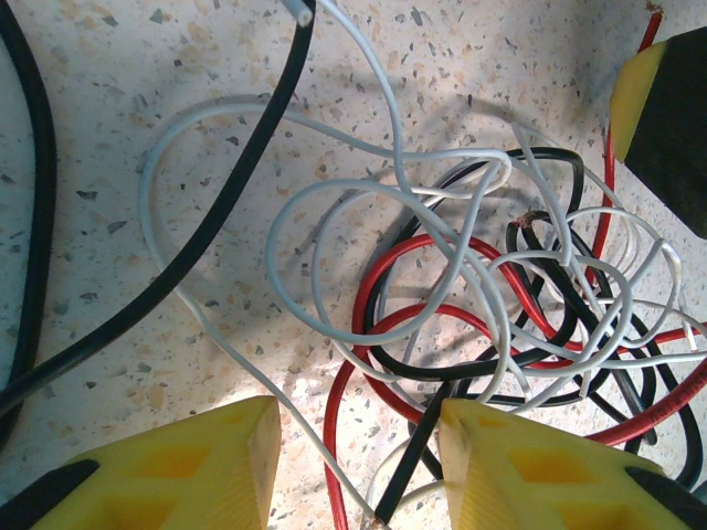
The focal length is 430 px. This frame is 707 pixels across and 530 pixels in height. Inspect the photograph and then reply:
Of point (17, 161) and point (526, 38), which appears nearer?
point (17, 161)

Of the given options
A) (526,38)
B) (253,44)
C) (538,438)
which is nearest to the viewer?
(538,438)

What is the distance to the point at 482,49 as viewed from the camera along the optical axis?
0.13 metres

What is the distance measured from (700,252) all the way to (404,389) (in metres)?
0.23

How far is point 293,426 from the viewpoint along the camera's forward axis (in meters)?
0.11

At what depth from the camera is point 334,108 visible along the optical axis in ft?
0.35

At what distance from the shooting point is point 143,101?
0.275 feet

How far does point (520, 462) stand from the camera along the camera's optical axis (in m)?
0.07

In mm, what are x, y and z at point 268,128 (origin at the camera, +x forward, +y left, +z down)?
(85, 17, -27)

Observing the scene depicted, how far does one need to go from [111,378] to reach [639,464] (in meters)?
0.10

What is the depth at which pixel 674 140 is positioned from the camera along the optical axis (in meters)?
0.12

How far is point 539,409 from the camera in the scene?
0.582ft

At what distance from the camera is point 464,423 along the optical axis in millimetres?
76

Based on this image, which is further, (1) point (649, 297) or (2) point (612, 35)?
(1) point (649, 297)

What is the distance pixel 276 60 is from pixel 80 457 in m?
0.09

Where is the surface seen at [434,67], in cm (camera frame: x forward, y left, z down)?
(12.2, -2.3, -5.6)

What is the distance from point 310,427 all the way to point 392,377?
0.03 meters
